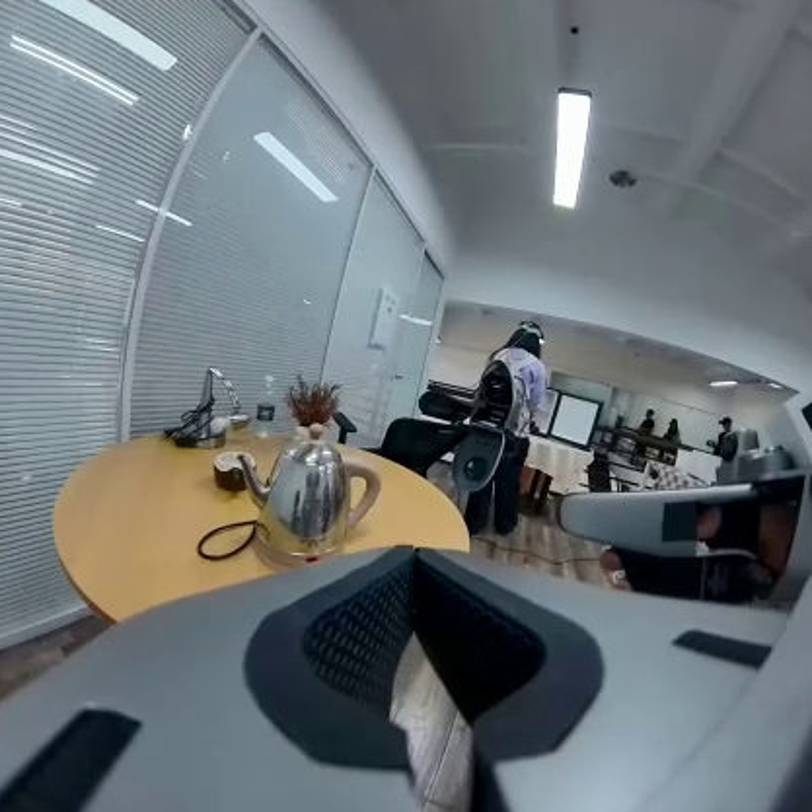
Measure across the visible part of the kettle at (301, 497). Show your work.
Actual size ≈ 20.4 cm
Opposite edges: (259, 515), (371, 469)
Size in pixels = √((371 - 259)² + (515 - 469)²) = 121 px
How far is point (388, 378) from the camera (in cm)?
264.9
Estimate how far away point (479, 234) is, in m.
3.38
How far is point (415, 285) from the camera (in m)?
2.72
